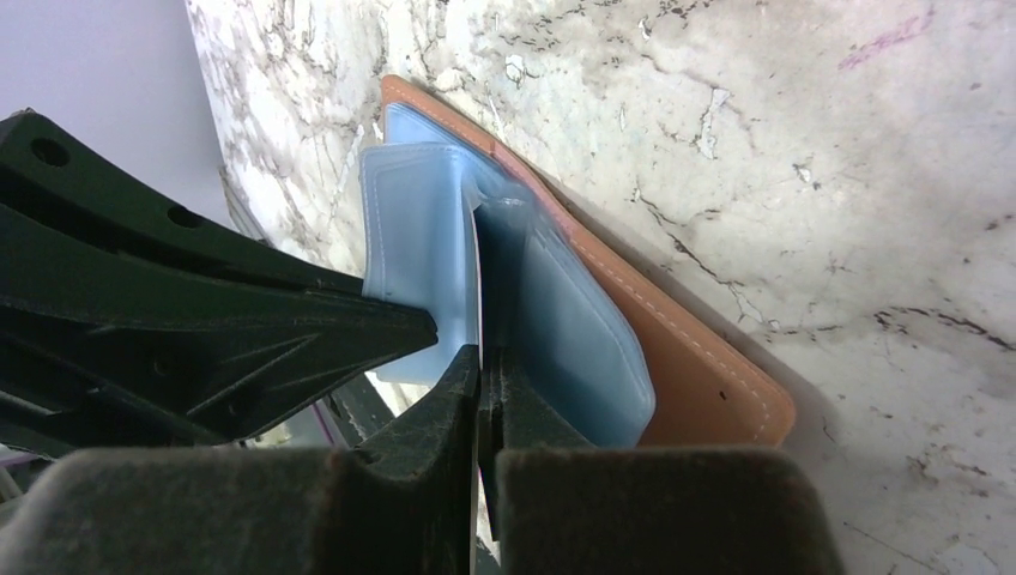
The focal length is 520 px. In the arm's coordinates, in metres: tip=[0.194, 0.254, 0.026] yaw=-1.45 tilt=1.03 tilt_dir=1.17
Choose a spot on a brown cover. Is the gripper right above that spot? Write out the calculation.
Brown cover: at (725, 404)
Going straight down, the gripper lands at: (536, 337)
Error right in the image ≈ 0.064 m
Error up in the image ≈ 0.014 m (as if seen from straight overhead; perspective puts the point's pixel below the landing spot)
Image right, in the arm's axes = (cos(yaw), sin(yaw)) = (cos(-1.45), sin(-1.45)) = (0.121, -0.993)
Image up, in the arm's axes = (-sin(yaw), cos(yaw)) = (0.993, 0.121)
Move = error right * image right + error up * image up = 0.064 * (0.121, -0.993) + 0.014 * (0.993, 0.121) = (0.022, -0.062) m
Target = tip + move = (0.194, 0.254) + (0.022, -0.062) = (0.216, 0.192) m
Distance to move = sqrt(0.022^2 + (-0.062)^2) = 0.066 m
Lined up (within 0.02 m)? 0.066 >= 0.02, so no
